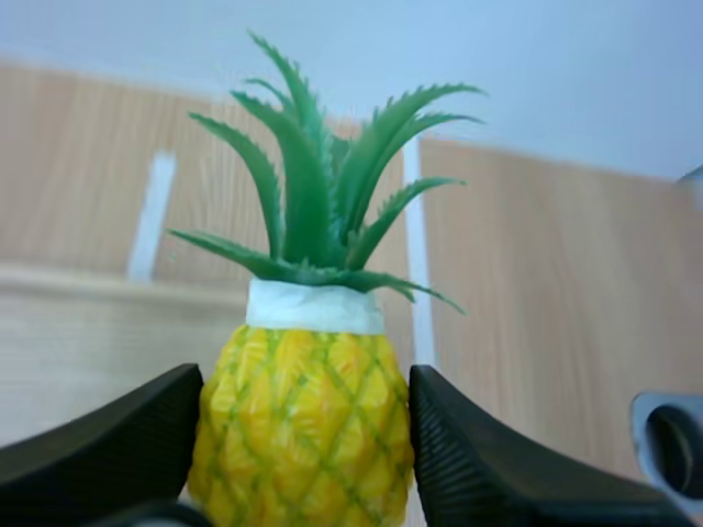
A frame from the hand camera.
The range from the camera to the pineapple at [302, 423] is 3.7 in.
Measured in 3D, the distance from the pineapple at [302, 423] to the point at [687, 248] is 15.2 in.
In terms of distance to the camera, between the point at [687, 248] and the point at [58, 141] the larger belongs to the point at [687, 248].
